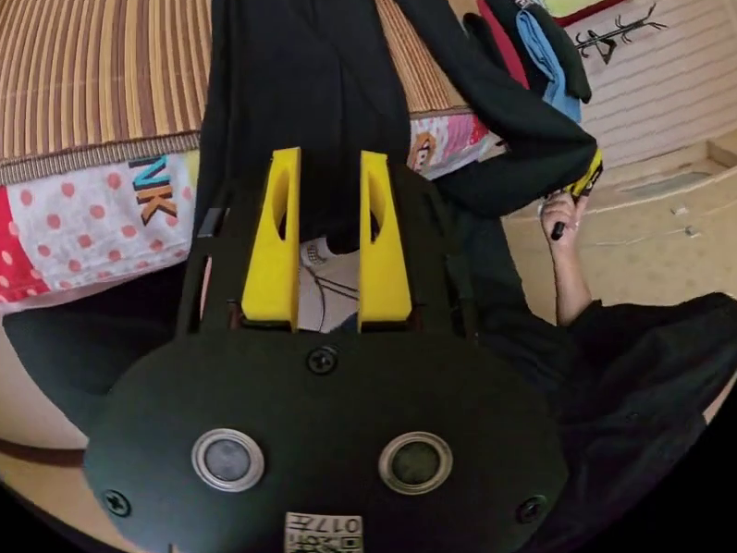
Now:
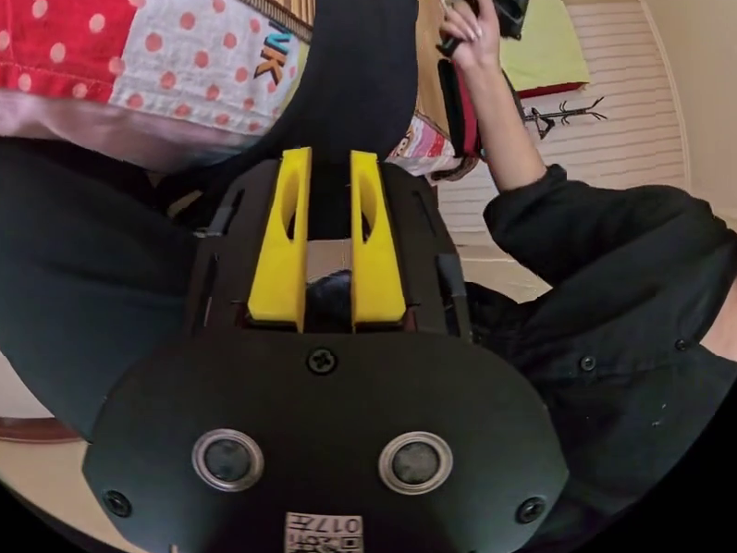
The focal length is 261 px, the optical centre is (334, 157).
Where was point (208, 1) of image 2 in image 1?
[58, 192]
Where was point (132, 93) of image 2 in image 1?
[60, 282]
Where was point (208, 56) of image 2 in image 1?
[89, 236]
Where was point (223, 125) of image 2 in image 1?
[146, 267]
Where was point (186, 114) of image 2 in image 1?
[108, 275]
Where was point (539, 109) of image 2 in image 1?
[596, 30]
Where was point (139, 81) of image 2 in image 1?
[57, 275]
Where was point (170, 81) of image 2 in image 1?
[76, 265]
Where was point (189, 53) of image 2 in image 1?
[72, 243]
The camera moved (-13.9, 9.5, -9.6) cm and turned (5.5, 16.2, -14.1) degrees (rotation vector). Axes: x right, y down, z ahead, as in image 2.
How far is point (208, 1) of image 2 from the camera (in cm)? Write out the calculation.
Match in image 1: (58, 192)
Lens distortion: too large to triangulate
Depth ≈ 15.9 cm
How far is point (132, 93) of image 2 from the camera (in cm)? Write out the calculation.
Match in image 1: (60, 282)
Lens distortion: too large to triangulate
Depth ≈ 14.4 cm
